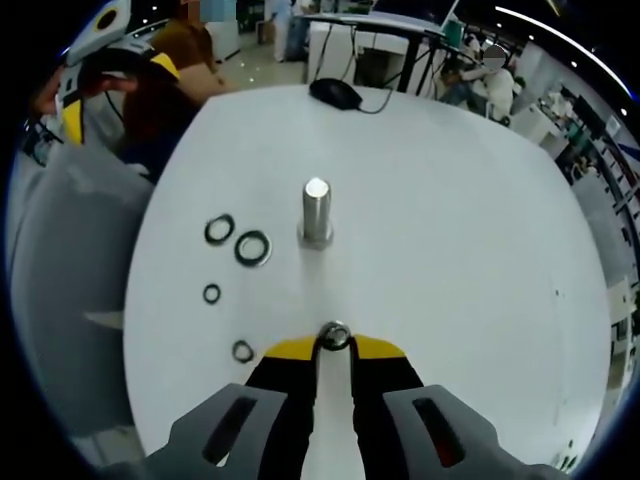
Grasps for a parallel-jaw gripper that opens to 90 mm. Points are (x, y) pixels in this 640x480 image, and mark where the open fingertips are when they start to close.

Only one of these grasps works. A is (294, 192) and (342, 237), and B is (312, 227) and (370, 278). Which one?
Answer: A

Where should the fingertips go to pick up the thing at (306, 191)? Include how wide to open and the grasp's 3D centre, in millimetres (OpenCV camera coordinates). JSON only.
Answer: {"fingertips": [[291, 220], [339, 208]], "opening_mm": 38, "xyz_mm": [-9, -23, 162]}

